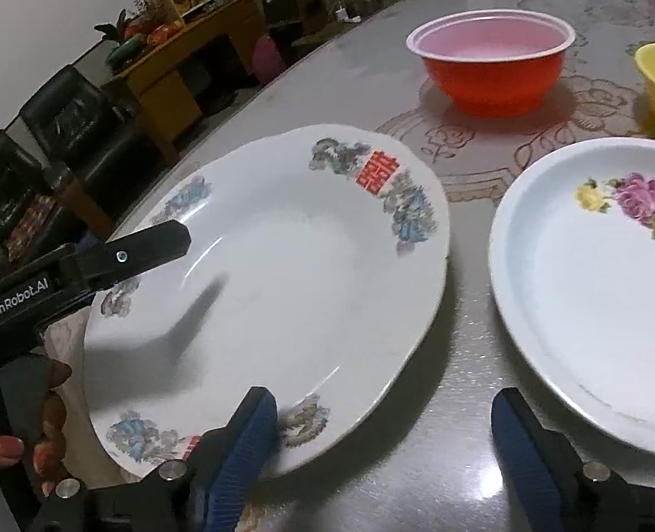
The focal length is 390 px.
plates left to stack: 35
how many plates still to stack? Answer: 35 plates
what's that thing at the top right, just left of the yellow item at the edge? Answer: A red bowl with a pink inside
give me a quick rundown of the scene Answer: Two white decorated plates and some colourful bowls are on or over a pale patterned tabletop. Black gripper parts come in from the left and bottom, with someone's fingers visible at the left edge. Black chairs and a wooden desk are in the background.
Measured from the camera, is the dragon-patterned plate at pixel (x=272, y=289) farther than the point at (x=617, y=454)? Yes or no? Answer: yes
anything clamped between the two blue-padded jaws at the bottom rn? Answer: No, the two jaws are spread open with nothing clamped between them.
